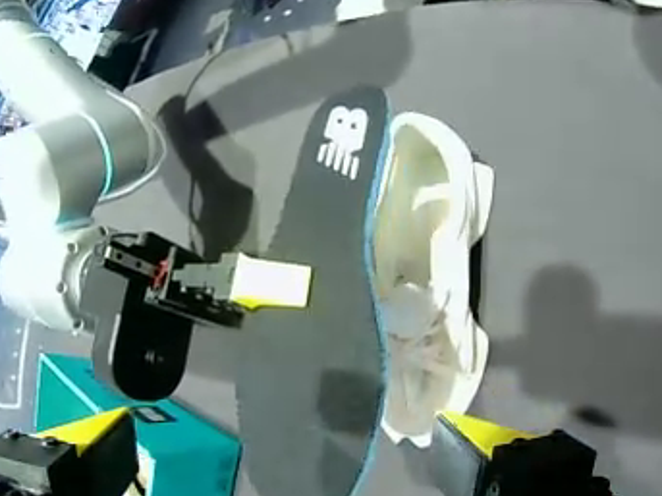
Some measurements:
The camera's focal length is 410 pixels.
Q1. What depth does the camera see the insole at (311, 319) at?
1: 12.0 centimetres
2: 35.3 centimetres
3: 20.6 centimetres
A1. 3

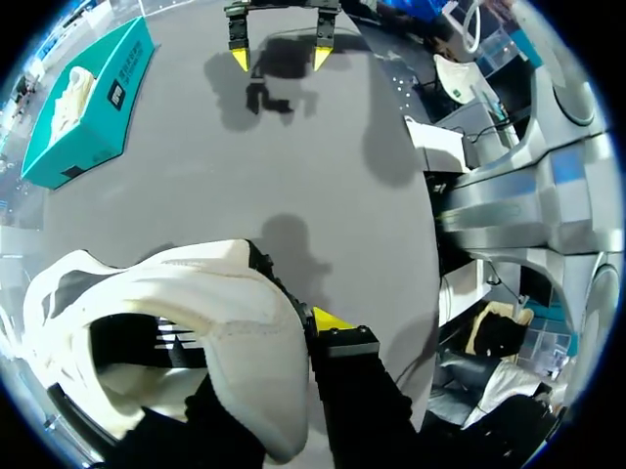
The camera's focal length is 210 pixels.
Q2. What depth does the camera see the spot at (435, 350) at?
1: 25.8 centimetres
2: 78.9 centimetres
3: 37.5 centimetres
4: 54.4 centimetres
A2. 3

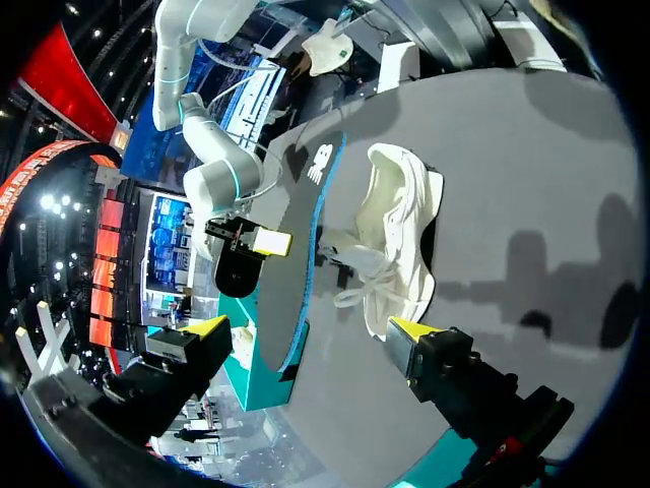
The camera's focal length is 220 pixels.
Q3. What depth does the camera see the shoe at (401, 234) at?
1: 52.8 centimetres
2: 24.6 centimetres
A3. 2

